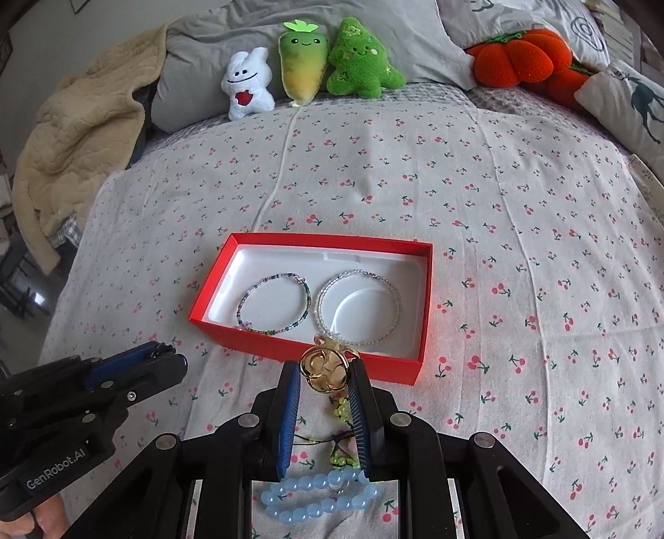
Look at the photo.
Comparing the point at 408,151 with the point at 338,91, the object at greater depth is the point at 338,91.
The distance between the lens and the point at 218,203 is 36.8 centimeters.
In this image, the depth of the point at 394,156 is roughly 33.7 centimeters.
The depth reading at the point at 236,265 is 24.4 centimeters.
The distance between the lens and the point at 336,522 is 13.0 centimeters.
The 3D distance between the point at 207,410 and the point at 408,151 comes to 37.7 centimeters.
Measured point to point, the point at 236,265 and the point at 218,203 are 17.2 centimeters apart.
